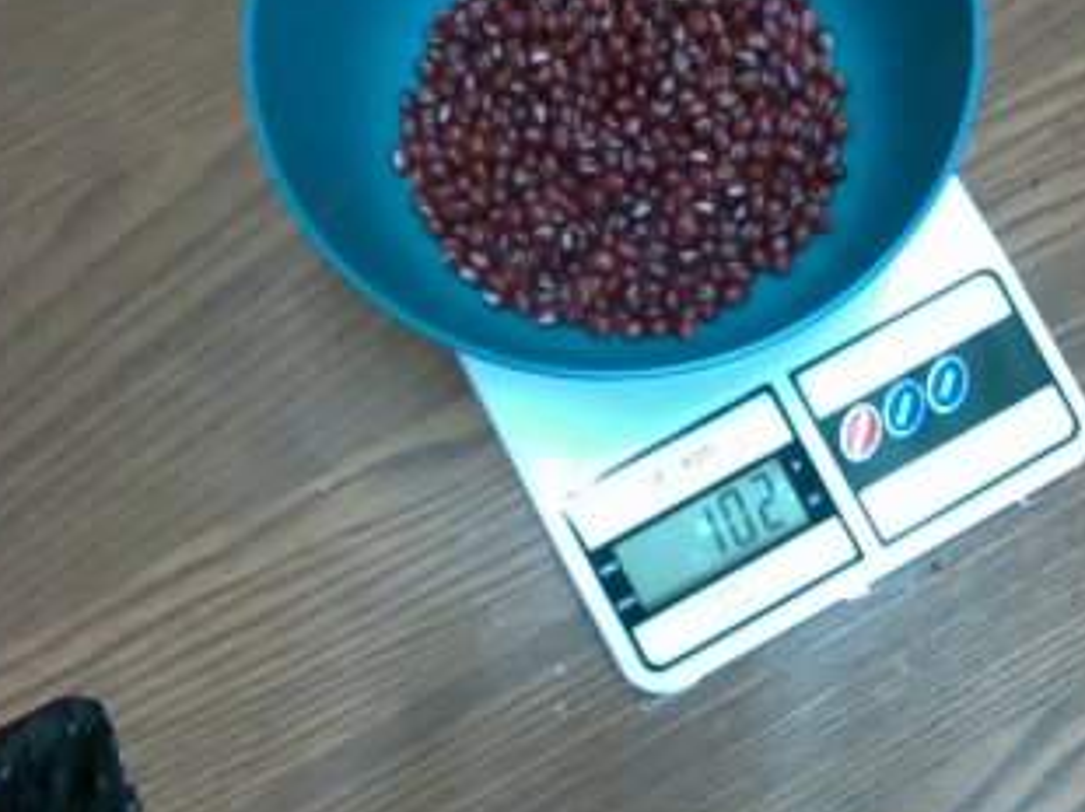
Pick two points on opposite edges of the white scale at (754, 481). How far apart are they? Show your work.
Actual size ≈ 15.2 cm
Edges: (550, 535), (1026, 297)
Size in pixels = √((1026 - 550)² + (535 - 297)²) = 532 px
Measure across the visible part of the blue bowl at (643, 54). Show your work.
Actual size ≈ 16.7 cm
Edges: (246, 54), (981, 54)
Size in pixels = 981 - 246 = 735 px
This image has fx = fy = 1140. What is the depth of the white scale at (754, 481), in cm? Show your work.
Distance = focal length × actual size / size in pixels = 1140 × 15.2 / 532 = 32.6 cm
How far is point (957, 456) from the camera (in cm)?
32.3
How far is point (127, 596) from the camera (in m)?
0.33
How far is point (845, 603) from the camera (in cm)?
32.9
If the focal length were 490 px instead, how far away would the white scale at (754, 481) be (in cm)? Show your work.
Distance = focal length × actual size / size in pixels = 490 × 15.2 / 532 = 14.0 cm
